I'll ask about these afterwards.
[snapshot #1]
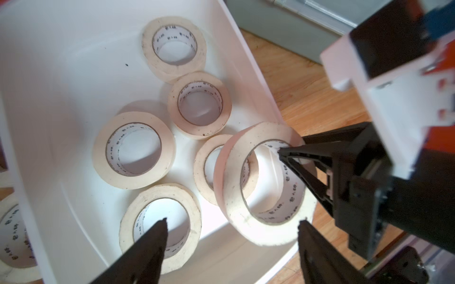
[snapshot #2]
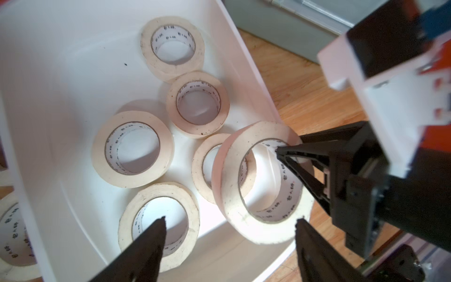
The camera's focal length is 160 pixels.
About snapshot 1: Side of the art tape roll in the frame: left.
